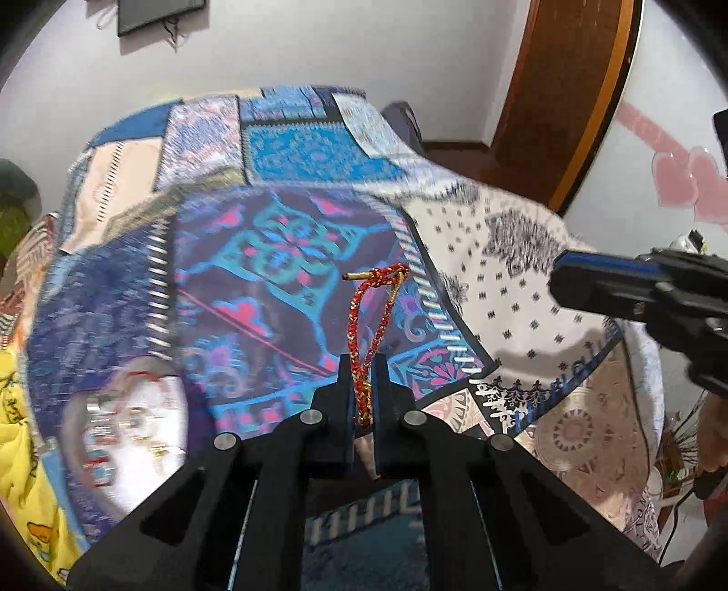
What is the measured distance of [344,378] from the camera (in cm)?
10.1

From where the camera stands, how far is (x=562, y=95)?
1054 millimetres

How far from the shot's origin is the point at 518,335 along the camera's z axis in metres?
0.178

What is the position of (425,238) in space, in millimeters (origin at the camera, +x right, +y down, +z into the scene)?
(52, -47, 233)

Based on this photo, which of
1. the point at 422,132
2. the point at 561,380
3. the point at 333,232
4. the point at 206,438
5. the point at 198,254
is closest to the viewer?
the point at 206,438

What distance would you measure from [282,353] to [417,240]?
14.1 cm

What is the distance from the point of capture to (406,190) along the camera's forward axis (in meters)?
0.321

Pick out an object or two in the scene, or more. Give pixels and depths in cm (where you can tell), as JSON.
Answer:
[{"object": "wooden door", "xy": [573, 91]}, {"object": "patchwork bedspread", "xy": [291, 255], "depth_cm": 19.2}, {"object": "yellow cloth", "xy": [18, 437]}, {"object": "blurred open jewelry box", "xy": [128, 432]}]

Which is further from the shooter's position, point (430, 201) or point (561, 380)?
point (430, 201)

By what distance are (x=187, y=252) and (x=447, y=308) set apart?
206 millimetres

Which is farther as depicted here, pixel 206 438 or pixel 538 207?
pixel 538 207

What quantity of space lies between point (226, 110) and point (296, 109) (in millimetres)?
159

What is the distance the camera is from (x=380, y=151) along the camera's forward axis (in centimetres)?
50.9

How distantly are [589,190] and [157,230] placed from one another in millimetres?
1246

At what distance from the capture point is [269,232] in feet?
0.664

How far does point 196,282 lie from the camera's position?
17.1 centimetres

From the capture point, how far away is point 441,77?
1.273 metres

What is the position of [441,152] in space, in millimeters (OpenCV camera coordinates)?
(532, -988, 1732)
